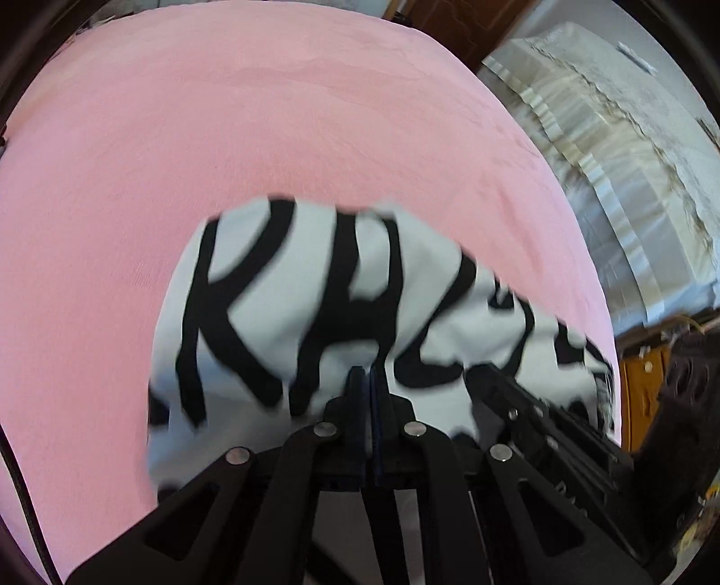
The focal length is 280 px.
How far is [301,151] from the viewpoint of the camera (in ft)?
0.764

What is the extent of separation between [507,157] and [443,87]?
24.1 centimetres

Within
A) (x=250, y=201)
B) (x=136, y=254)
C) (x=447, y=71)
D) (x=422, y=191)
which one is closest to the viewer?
(x=136, y=254)

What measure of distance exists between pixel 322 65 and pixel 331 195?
1.061 feet

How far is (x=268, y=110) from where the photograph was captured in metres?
0.244

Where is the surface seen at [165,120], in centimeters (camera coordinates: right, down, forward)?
(-21.3, -19.9, 19.5)

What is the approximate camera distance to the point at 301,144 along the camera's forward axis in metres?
0.237

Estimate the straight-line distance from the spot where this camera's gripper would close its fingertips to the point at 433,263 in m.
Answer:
0.084

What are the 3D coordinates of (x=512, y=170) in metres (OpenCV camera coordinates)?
(0.261, -0.233, 0.395)

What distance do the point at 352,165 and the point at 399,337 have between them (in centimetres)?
17.7

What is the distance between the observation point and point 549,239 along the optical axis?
352mm

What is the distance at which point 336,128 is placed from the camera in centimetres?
26.6

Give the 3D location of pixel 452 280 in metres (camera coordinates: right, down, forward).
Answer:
(0.058, -0.015, 0.173)

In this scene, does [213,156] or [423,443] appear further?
[213,156]

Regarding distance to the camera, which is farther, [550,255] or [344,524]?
[550,255]

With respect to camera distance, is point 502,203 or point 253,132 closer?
point 253,132

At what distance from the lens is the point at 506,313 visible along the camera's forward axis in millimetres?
196

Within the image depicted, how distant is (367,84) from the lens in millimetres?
341

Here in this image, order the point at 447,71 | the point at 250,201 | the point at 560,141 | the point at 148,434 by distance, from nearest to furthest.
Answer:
the point at 148,434 → the point at 250,201 → the point at 447,71 → the point at 560,141

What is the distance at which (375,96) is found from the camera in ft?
1.081

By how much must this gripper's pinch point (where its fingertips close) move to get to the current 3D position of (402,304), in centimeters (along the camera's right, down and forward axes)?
(2.4, -3.4, 3.4)

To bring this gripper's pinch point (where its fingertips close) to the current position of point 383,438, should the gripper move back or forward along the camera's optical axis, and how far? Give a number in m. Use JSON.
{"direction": "back", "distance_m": 0.053}

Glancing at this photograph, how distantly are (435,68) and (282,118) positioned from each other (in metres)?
0.585

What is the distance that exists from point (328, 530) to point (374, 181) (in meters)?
0.285

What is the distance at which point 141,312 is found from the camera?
0.137 m

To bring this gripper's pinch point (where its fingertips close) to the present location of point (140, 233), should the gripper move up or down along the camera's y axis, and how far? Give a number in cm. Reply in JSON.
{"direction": "up", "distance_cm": 8.6}

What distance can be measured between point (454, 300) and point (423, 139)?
259 mm
